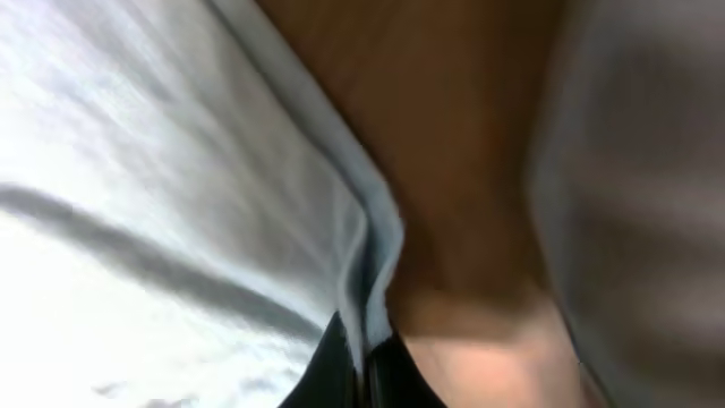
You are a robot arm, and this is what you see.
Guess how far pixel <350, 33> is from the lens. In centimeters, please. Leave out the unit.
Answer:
7
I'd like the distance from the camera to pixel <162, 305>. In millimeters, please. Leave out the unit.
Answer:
120
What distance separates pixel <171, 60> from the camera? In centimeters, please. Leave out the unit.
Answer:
9
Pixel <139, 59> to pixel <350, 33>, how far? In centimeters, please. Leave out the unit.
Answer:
5
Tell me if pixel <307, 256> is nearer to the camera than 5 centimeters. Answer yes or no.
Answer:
No.
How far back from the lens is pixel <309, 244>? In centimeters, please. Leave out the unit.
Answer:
9
